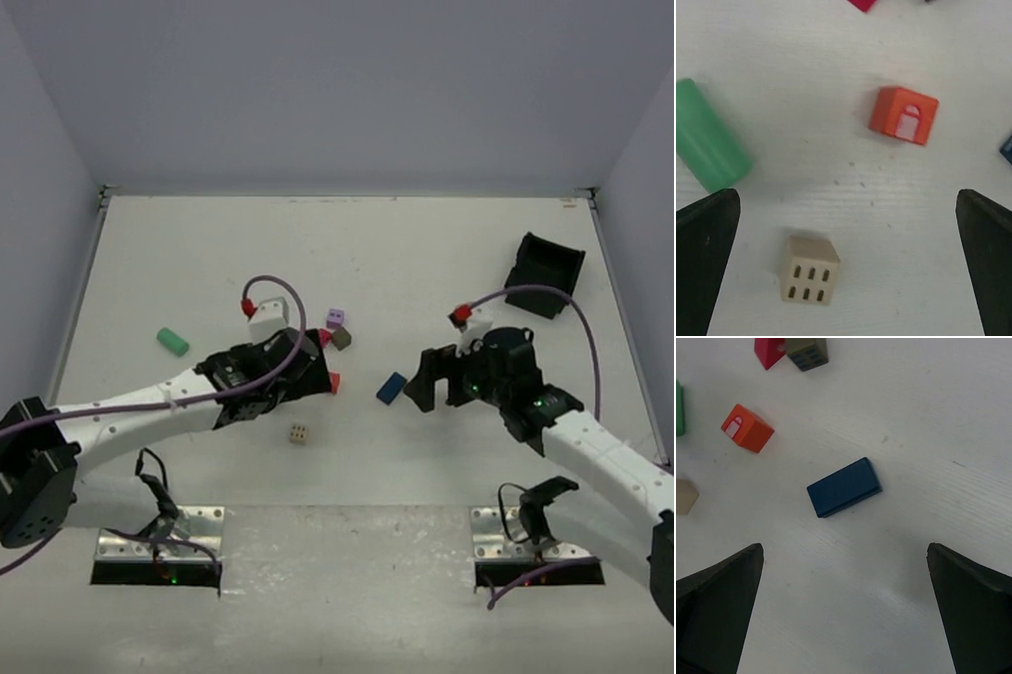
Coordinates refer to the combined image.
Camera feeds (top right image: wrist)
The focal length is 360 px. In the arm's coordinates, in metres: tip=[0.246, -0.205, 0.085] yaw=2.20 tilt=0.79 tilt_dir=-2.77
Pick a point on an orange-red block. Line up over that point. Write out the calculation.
Orange-red block: pixel (904, 114)
Spot straight below the gripper: (815, 182)
Gap right in the image ≈ 0.048 m
Gap up in the image ≈ 0.043 m
Image right, in the arm's axes = (cos(yaw), sin(yaw)) = (cos(2.20), sin(2.20)) = (-0.589, 0.808)
Image up, in the arm's axes = (-sin(yaw), cos(yaw)) = (-0.808, -0.589)
Move = gap right · image right + gap up · image up = 0.048 · (-0.589, 0.808) + 0.043 · (-0.808, -0.589) = (-0.063, 0.013) m
Goal = tip + move = (0.246, -0.205) + (-0.063, 0.013) = (0.183, -0.192) m
Distance to move = √((-0.063)² + 0.013²) = 0.064 m
Lined up before moving (within 0.02 m)? 0.064 ≥ 0.02, so no
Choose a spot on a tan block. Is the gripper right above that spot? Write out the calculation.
Tan block: pixel (810, 270)
Spot straight below the gripper: (815, 182)
Gap right in the image ≈ -0.006 m
Gap up in the image ≈ -0.047 m
Image right, in the arm's axes = (cos(yaw), sin(yaw)) = (cos(2.20), sin(2.20)) = (-0.589, 0.808)
Image up, in the arm's axes = (-sin(yaw), cos(yaw)) = (-0.808, -0.589)
Move = gap right · image right + gap up · image up = -0.006 · (-0.589, 0.808) + (-0.047) · (-0.808, -0.589) = (0.042, 0.023) m
Goal = tip + move = (0.246, -0.205) + (0.042, 0.023) = (0.288, -0.182) m
Distance to move = √(0.042² + 0.023²) = 0.048 m
Lined up (within 0.02 m)? 0.048 ≥ 0.02, so no
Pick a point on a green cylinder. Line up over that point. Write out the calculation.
Green cylinder: pixel (697, 134)
Spot straight below the gripper: (815, 182)
Gap right in the image ≈ -0.064 m
Gap up in the image ≈ 0.031 m
Image right, in the arm's axes = (cos(yaw), sin(yaw)) = (cos(2.20), sin(2.20)) = (-0.589, 0.808)
Image up, in the arm's axes = (-sin(yaw), cos(yaw)) = (-0.808, -0.589)
Move = gap right · image right + gap up · image up = -0.064 · (-0.589, 0.808) + 0.031 · (-0.808, -0.589) = (0.013, -0.070) m
Goal = tip + move = (0.246, -0.205) + (0.013, -0.070) = (0.259, -0.275) m
Distance to move = √(0.013² + (-0.070)²) = 0.071 m
Lined up before moving (within 0.02 m)? 0.071 ≥ 0.02, so no
